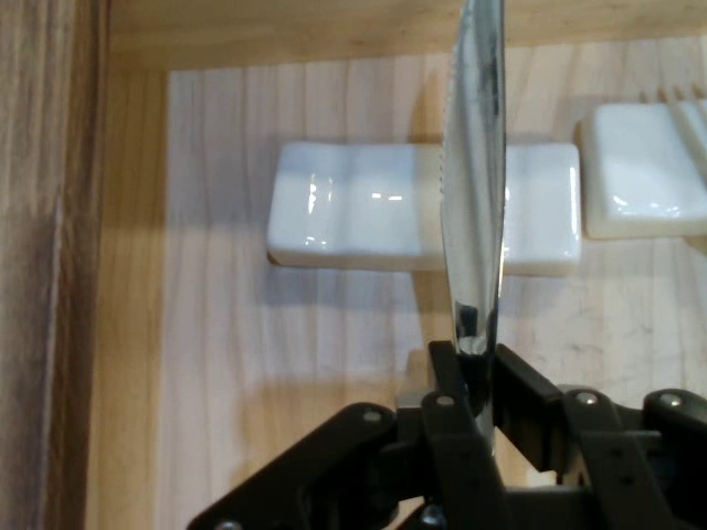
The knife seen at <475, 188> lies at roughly 17.1 cm from the camera.
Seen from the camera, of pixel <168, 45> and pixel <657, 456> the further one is pixel <168, 45>.
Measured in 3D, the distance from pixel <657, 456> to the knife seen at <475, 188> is 7.5 cm.
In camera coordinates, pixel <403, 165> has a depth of 23.6 cm.
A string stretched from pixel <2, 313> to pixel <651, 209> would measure 19.0 cm.
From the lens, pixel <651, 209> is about 22.0 cm away.
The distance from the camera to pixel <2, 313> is 14.4 cm.
